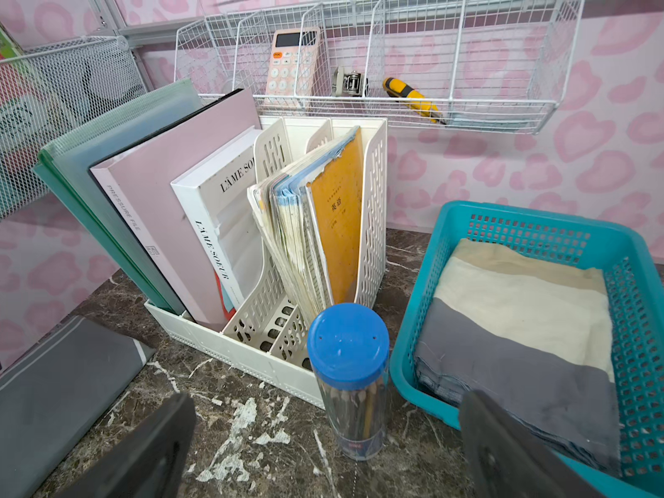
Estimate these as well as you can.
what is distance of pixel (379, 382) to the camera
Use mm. 230
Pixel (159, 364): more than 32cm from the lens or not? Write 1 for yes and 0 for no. 1
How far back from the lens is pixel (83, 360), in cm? 46.3
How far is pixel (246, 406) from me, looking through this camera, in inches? 15.7
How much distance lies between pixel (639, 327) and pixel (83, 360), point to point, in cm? 80.0
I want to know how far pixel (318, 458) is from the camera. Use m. 0.347
